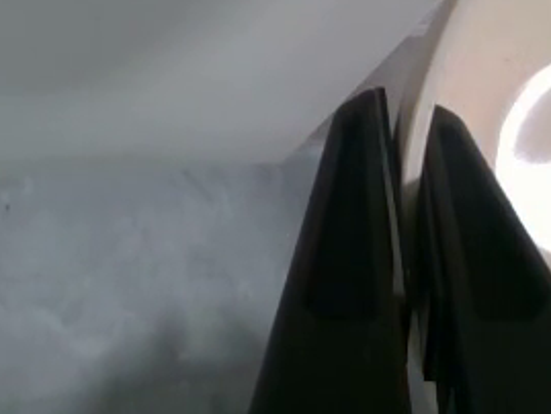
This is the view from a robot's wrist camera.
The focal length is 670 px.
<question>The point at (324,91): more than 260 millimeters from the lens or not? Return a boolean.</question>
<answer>true</answer>
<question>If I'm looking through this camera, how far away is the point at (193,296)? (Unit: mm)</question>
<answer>approximately 751 millimeters</answer>
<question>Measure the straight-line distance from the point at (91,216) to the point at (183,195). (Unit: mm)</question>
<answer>approximately 99 millimeters</answer>
